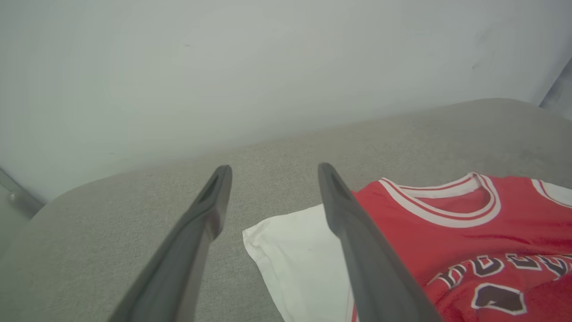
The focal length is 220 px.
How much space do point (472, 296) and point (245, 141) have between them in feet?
1.79

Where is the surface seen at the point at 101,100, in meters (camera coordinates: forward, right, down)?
(0.473, -0.408, -0.119)

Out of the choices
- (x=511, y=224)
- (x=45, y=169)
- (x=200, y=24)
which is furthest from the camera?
(x=45, y=169)

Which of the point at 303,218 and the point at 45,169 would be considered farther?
the point at 45,169

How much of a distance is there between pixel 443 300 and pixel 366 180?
0.17m

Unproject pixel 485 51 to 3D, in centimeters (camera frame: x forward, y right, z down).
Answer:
(64.4, 62.2, -31.8)

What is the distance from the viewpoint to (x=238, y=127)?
1.950 ft

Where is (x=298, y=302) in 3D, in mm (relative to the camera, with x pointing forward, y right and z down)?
(207, 14, 144)

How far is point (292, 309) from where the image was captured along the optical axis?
0.669 feet

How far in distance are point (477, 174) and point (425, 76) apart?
44.7cm

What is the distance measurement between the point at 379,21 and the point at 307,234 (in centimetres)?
53.3

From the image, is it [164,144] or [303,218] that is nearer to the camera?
[303,218]

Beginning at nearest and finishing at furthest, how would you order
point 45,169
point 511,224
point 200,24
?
point 511,224, point 200,24, point 45,169

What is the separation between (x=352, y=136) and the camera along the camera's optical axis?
41.8 cm

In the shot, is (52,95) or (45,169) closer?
(52,95)

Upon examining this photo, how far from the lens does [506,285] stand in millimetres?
171

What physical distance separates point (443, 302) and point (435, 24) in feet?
2.17

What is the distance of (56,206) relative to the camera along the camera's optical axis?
348mm

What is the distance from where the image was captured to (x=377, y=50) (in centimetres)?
56.0

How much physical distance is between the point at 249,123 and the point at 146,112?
0.804ft

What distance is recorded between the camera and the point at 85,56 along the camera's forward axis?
1.367 feet

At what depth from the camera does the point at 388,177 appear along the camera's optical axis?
0.32 m

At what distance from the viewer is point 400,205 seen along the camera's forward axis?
0.883 ft
